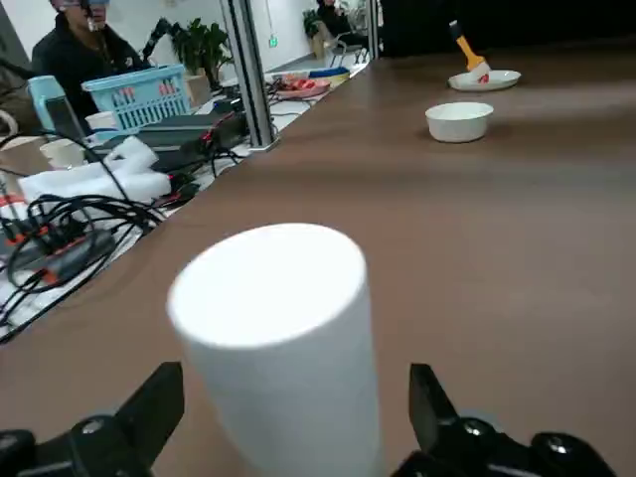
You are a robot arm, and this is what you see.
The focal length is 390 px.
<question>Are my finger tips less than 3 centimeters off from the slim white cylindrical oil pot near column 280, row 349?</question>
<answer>No</answer>
